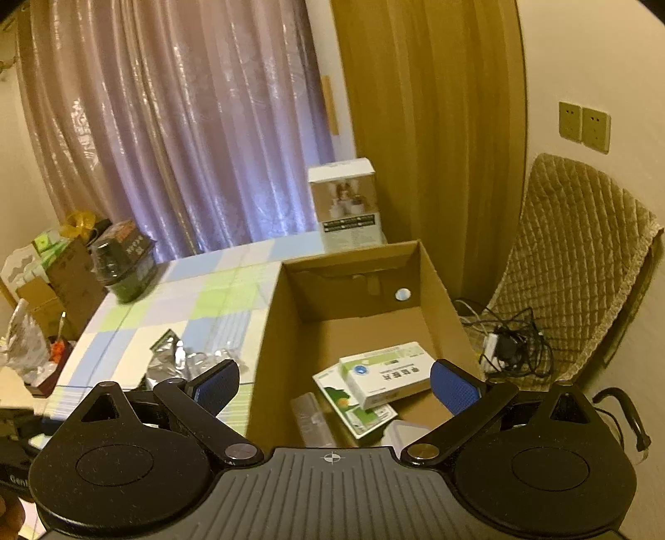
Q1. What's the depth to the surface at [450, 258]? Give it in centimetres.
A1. 89.6 centimetres

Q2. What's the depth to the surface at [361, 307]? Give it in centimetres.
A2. 51.1 centimetres

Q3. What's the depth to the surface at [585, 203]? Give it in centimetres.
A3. 47.7 centimetres

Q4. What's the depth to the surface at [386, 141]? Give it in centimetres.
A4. 68.2 centimetres

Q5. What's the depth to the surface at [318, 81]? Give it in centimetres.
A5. 123.0 centimetres

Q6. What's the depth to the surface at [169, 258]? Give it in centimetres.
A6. 165.0 centimetres

